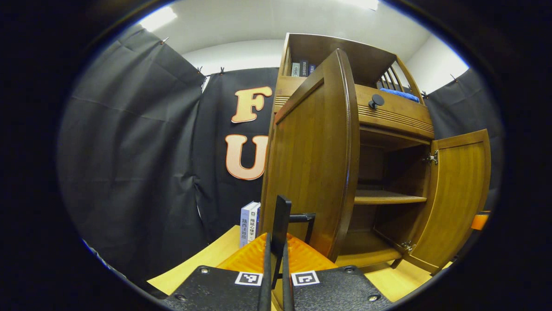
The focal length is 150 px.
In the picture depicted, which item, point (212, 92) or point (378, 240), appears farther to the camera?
point (212, 92)

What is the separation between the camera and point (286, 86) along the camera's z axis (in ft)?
1.16

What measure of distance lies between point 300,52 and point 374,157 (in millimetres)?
689

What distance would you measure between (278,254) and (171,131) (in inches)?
33.92

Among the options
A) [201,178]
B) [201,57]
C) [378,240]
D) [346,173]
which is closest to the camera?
[346,173]

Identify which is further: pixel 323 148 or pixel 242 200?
pixel 242 200

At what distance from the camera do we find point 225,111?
2.972 feet

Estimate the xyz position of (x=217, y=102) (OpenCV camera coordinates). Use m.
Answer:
(-0.408, -0.424, 0.916)

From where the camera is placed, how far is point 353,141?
0.11m

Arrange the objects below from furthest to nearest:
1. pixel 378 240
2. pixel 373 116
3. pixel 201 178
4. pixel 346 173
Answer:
pixel 201 178 > pixel 378 240 > pixel 373 116 > pixel 346 173

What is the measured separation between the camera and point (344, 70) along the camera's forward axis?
0.12 m

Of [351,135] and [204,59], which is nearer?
[351,135]

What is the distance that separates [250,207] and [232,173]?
0.41 m

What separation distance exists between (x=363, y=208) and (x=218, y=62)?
5.471 ft

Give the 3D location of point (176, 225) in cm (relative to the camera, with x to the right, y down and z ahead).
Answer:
(-60.6, 47.1, 65.1)

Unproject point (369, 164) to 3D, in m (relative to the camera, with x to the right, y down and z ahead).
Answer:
(0.447, 0.044, 0.612)

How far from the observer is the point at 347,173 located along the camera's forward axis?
0.11 m

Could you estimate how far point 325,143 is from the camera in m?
0.14

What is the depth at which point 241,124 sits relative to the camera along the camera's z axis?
89.3cm

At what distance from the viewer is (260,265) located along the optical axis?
0.07 m

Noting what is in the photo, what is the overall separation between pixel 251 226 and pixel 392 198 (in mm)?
494

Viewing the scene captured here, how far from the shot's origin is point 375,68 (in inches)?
20.30
